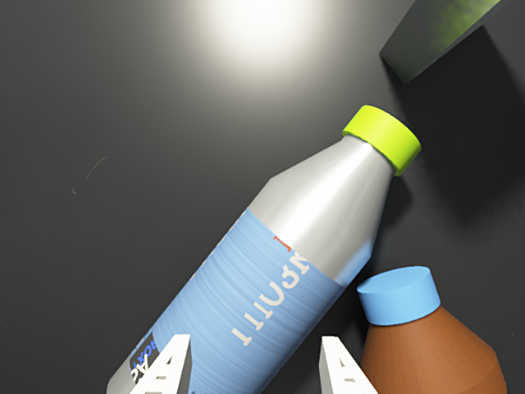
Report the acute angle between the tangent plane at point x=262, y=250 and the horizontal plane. 26 deg
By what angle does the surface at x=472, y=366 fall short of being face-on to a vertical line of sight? 43 deg
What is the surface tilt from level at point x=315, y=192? 32 deg
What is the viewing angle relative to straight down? 2 deg
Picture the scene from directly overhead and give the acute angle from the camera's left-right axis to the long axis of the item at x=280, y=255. 51 deg
